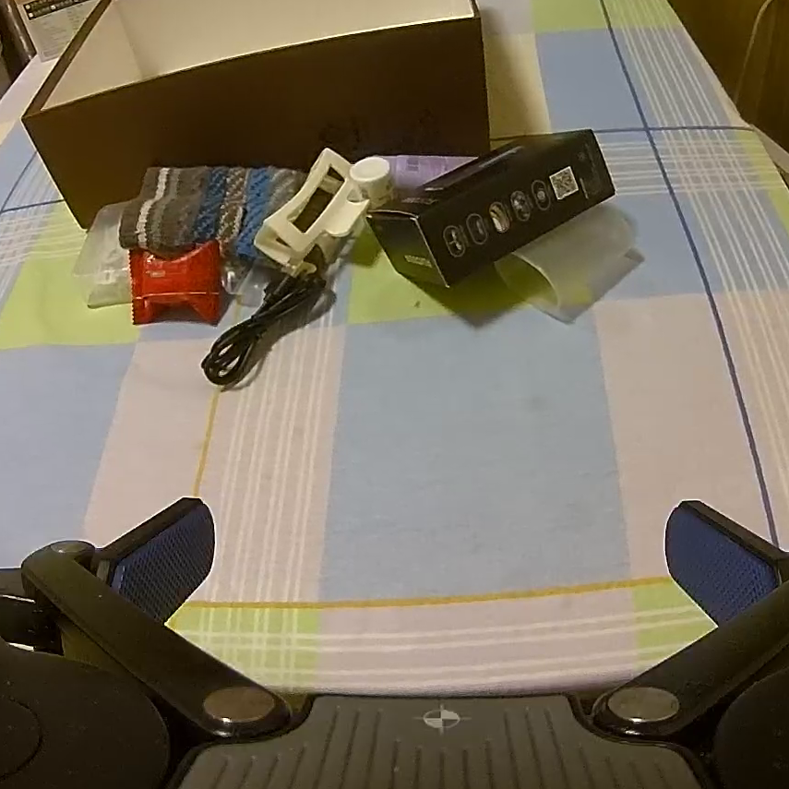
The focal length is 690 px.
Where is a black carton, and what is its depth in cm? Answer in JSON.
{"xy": [480, 211], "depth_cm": 37.3}
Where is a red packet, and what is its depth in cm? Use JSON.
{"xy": [177, 282], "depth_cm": 41.6}
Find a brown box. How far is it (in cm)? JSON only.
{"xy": [347, 41], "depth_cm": 41.6}
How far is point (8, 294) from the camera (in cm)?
47.7
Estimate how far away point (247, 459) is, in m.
0.362
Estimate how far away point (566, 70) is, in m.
0.569
